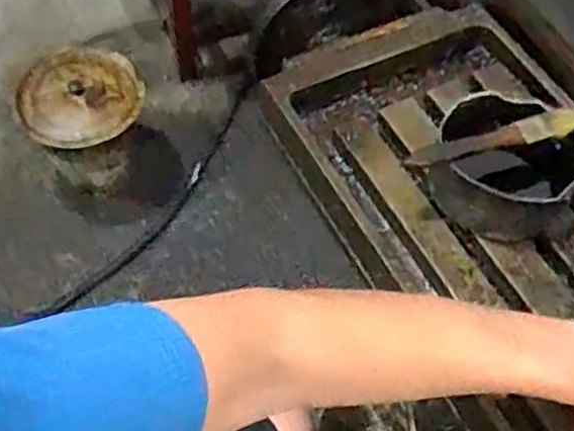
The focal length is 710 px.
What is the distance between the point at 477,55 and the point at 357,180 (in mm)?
192

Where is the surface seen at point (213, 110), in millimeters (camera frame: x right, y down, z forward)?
(-194, -277, 1889)

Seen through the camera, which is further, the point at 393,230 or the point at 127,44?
the point at 127,44

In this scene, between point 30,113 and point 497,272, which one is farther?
point 30,113

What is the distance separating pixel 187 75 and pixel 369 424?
1.434 meters

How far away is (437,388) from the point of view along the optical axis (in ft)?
1.277

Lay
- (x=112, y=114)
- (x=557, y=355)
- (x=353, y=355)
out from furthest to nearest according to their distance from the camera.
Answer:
(x=112, y=114), (x=557, y=355), (x=353, y=355)

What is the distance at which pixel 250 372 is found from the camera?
0.327 meters

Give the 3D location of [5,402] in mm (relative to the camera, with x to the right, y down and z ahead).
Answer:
(-98, 65, 247)

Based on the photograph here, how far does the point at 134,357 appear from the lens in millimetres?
286

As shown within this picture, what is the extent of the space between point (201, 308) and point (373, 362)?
0.096m

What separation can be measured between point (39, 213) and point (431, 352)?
139.7 cm

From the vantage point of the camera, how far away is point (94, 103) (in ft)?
4.631

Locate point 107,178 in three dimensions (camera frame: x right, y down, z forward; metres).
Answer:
(-0.390, -0.080, 1.549)

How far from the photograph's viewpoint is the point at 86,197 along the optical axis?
158.5 centimetres

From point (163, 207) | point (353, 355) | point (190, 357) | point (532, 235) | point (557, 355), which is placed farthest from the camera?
point (163, 207)

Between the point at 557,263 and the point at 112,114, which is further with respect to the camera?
the point at 112,114

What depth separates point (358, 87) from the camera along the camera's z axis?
662mm

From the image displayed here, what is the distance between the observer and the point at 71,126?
1.376m

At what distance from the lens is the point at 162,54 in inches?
76.12

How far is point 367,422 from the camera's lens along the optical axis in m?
0.668

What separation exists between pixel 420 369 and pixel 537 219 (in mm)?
223

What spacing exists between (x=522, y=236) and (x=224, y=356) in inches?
12.46
